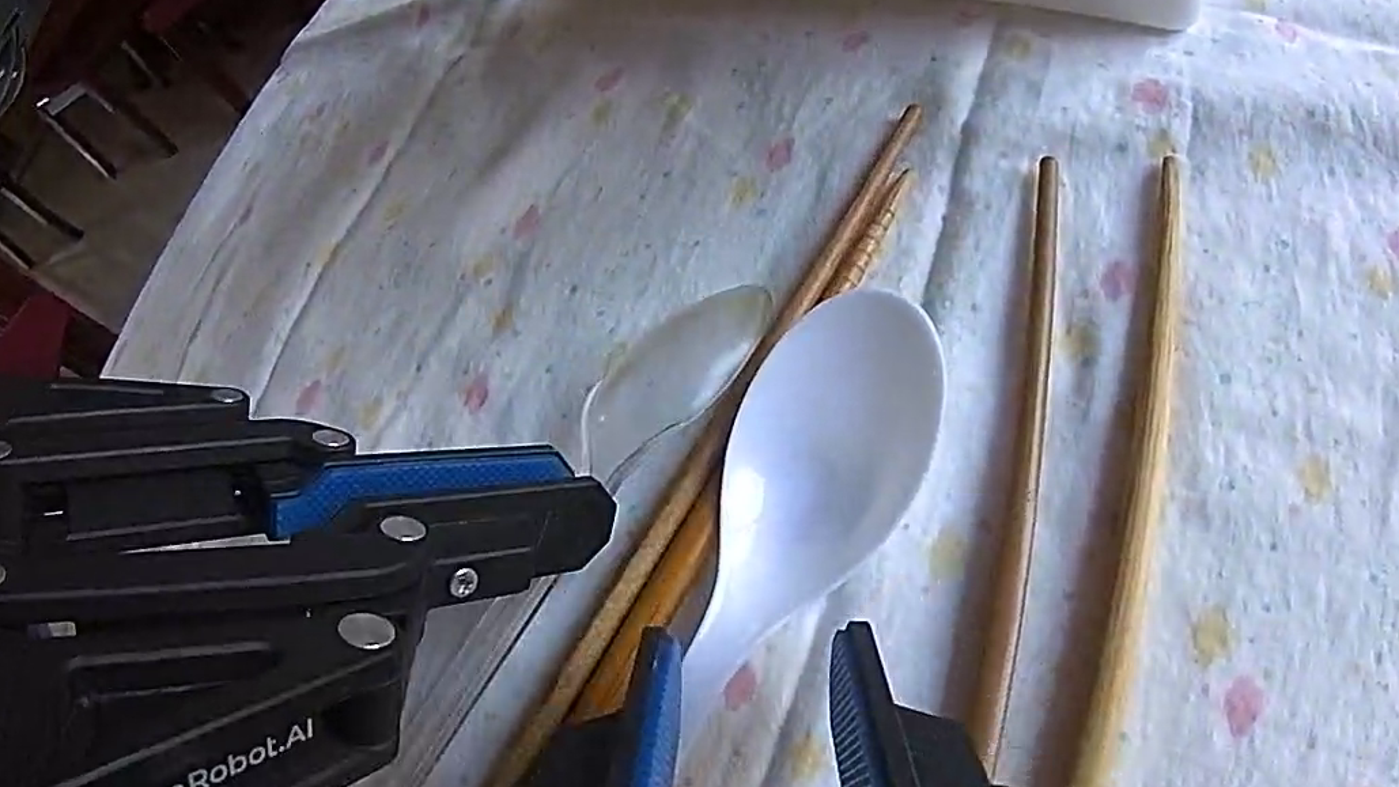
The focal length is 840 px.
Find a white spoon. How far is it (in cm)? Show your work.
Location: (834, 432)
Edge pixels: (721, 495), (884, 540)
Apparent span = √((884 − 721)² + (540 − 495)²) = 169 px
True span ≈ 3.1 cm
Distance from the camera = focal length × true span ÷ apparent span = 840 × 3.1 ÷ 169 = 15.4 cm
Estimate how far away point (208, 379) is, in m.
0.231
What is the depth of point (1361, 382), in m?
0.126
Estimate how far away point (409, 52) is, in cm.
26.6
